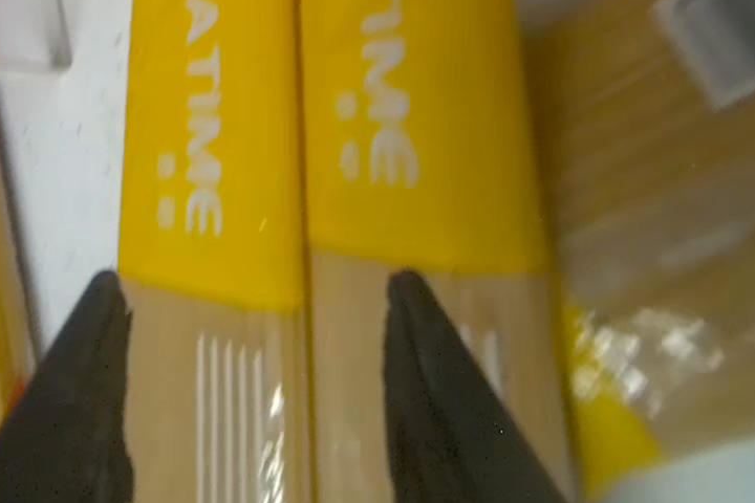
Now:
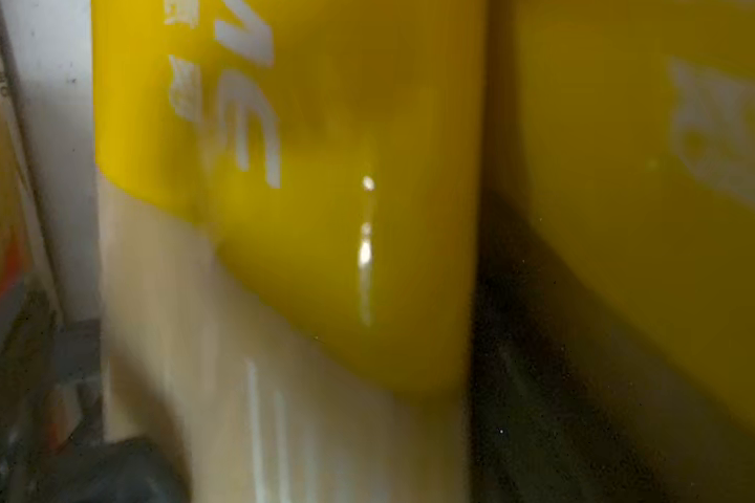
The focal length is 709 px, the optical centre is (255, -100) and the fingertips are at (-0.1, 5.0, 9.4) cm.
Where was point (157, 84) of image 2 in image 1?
[152, 213]
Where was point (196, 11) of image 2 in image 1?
[174, 170]
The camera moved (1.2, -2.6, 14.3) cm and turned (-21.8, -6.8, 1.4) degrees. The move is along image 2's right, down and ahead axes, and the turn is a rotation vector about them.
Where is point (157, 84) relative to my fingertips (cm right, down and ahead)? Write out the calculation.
In image 1: (152, 213)
Lens distortion: small, but non-square pixels can throw off triangulation
Depth ≈ 10.6 cm
Right of the camera ≈ -1.5 cm
Down from the camera ≈ 2.6 cm
From the fingertips = (right, down, depth) − fingertips = (-1.5, 2.6, 10.6) − (-0.1, 5.0, 9.4) = (-1.4, -2.4, 1.2) cm
Would the fingertips close on that exact spot? no
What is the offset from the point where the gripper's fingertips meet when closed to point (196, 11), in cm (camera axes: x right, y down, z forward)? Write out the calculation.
In image 1: (174, 170)
Lens distortion: small, but non-square pixels can throw off triangulation
Depth ≈ 9.5 cm
Right of the camera = (x − centre x) × depth / focal length = (196 − 255) × 9.5 / 709 = -0.8 cm
Down from the camera = (y − centre y) × depth / focal length = (11 − (-100)) × 9.5 / 709 = 1.5 cm
From the fingertips = (right, down, depth) − fingertips = (-0.8, 1.5, 9.5) − (-0.1, 5.0, 9.4) = (-0.7, -3.5, 0.1) cm
Would the fingertips close on that exact spot? no
